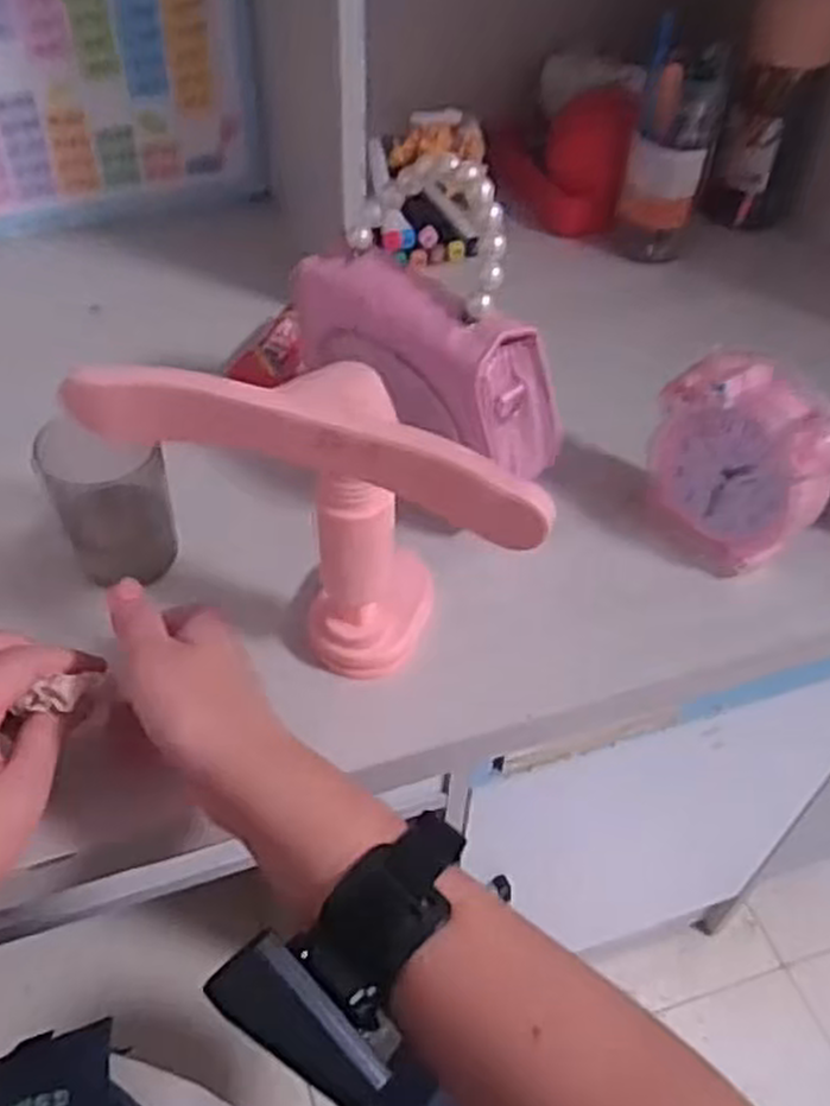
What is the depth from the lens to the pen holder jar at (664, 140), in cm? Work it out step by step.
Opposite edges: (693, 48), (643, 261)
Physical size parallel to the image plane ≈ 15.9 cm
Size in pixels = sqrt((693 - 643)^2 + (261 - 48)^2) = 219 px
Focal length ≈ 950 px
Depth = focal length * physical size / size in pixels = 950 * 15.9 / 219 = 69.0 cm
